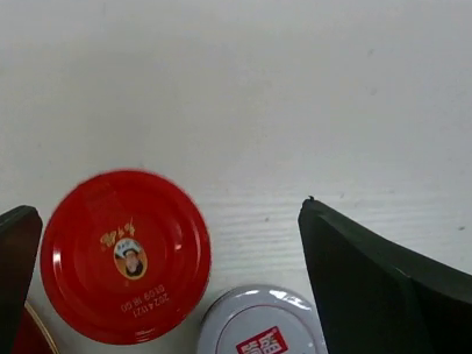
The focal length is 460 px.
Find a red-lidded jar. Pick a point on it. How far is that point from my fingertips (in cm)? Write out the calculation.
Where the fingertips would meet: at (168, 215), depth ~ 14.9 cm
Red-lidded jar: at (126, 245), depth ~ 17.4 cm
Forward = object depth - fingertip depth = 17.4 - 14.9 = 2.5 cm
Right of the fingertips ~ -1.7 cm
Down from the fingertips ~ 1.5 cm
Straight-line distance = sqrt(forward**2 + right**2 + down**2) = sqrt(2.5**2 + (-1.7)**2 + 1.5**2) = 3.4 cm
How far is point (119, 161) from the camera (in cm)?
32.3
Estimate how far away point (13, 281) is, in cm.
12.6
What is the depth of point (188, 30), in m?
0.35
